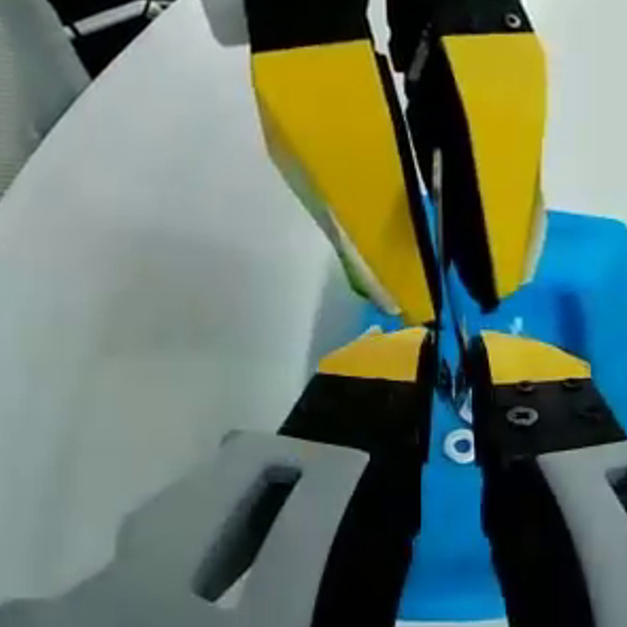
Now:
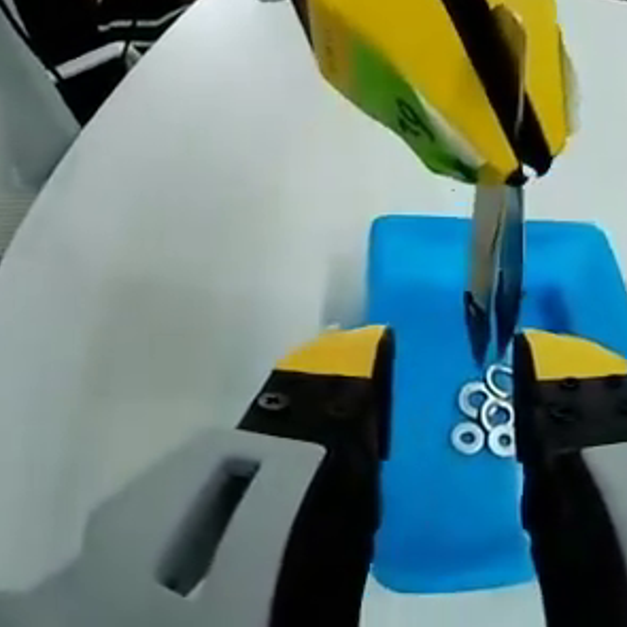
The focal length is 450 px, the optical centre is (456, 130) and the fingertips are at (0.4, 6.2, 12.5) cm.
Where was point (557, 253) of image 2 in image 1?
[581, 249]
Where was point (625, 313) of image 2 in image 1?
out of view
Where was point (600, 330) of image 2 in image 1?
[618, 335]
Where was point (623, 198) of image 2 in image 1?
out of view
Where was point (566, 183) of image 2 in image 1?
[595, 177]
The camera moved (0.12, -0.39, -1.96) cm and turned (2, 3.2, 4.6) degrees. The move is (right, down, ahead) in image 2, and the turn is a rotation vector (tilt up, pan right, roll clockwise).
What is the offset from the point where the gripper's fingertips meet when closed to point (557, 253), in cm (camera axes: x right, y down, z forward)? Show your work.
Same point in image 1: (581, 249)
Lens distortion: small
With the camera's turn undone = (581, 249) rotated by (-2, -3.2, -4.6) degrees = (565, 255)
Disparity in x = 565 − 557 = 8 px, too small to triangulate
Depth by eye ≈ 23.4 cm
Right of the camera ≈ 5.5 cm
Down from the camera ≈ 6.7 cm
From the fingertips = (right, down, depth) − fingertips = (5.5, 6.7, 23.4) − (0.4, 6.2, 12.5) = (5.1, 0.5, 10.9) cm
Between the fingers? no
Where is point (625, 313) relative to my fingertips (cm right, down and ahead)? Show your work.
Same point in image 1: out of view, so can't triangulate
Depth by eye ≈ 18.9 cm
Right of the camera ≈ 8.0 cm
Down from the camera ≈ 8.6 cm
From the fingertips = (right, down, depth) − fingertips = (8.0, 8.6, 18.9) − (0.4, 6.2, 12.5) = (7.6, 2.4, 6.4) cm
Between the fingers? no
